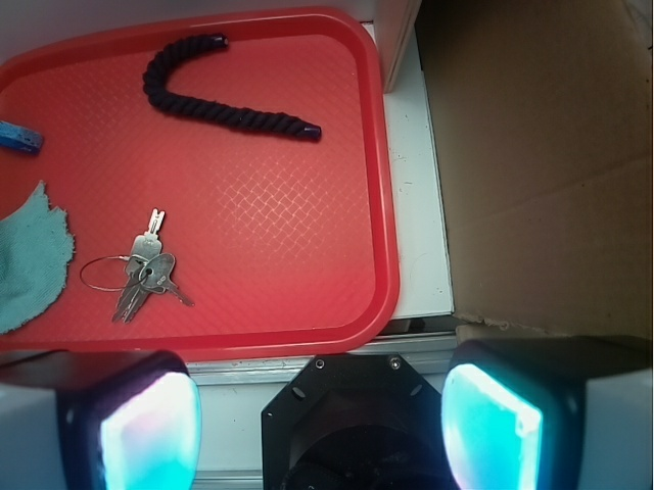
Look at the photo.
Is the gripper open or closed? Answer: The gripper is open.
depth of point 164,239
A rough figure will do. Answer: Approximately 32 centimeters.
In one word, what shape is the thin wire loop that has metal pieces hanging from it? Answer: Round
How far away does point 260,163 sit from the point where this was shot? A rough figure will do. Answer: About 33 centimeters.
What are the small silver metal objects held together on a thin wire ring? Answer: A bunch of keys
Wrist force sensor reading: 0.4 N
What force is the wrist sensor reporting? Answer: The wrist sensor is reporting a force of 0.4 N.
